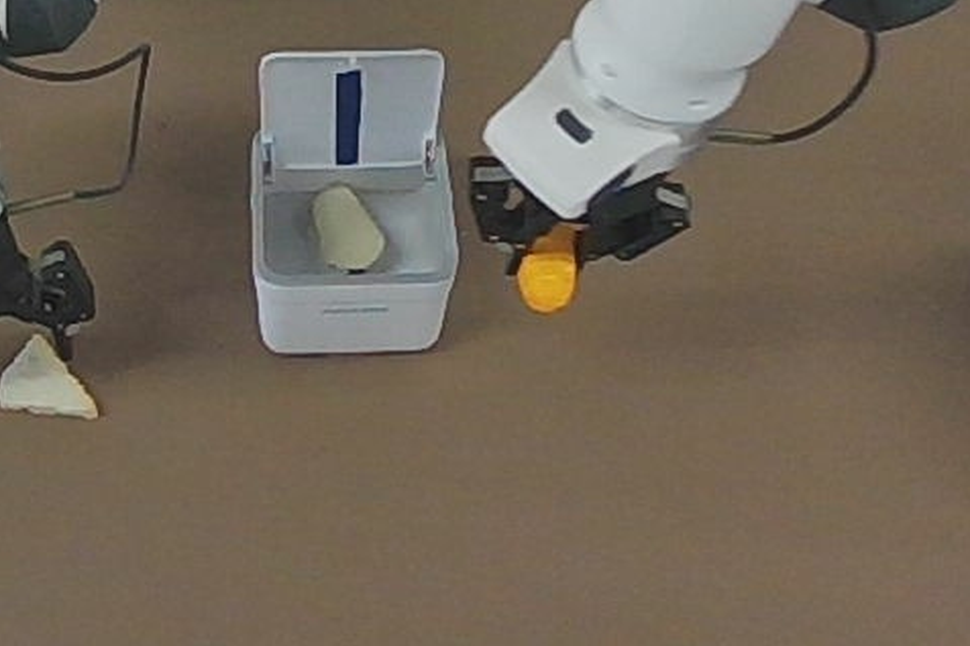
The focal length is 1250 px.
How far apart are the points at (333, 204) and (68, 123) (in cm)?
26.4
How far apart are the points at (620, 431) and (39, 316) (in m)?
0.44
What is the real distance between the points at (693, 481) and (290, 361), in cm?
31.9
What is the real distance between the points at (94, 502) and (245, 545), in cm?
11.7
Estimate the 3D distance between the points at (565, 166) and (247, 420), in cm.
42.4
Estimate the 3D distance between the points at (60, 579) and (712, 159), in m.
0.65
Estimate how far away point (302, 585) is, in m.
0.88
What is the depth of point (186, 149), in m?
1.11
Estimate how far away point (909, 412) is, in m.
0.97
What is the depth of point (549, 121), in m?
0.63
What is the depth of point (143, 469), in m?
0.93
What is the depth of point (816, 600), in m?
0.88
